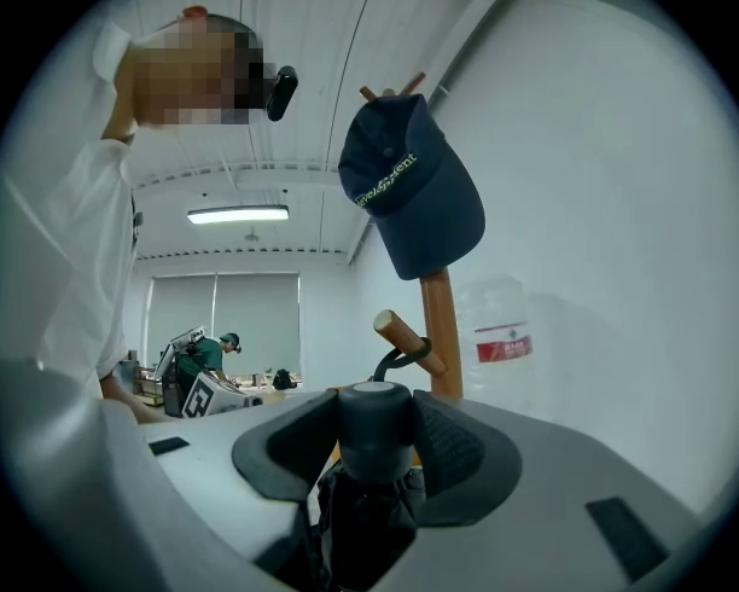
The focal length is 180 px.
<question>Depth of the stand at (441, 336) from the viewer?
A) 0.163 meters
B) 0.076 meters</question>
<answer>A) 0.163 meters</answer>
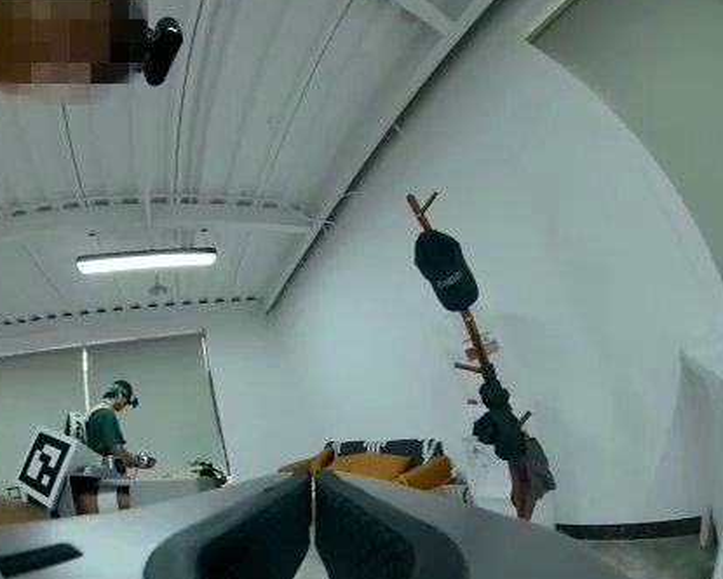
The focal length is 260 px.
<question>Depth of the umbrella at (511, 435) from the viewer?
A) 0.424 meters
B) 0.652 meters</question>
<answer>B) 0.652 meters</answer>
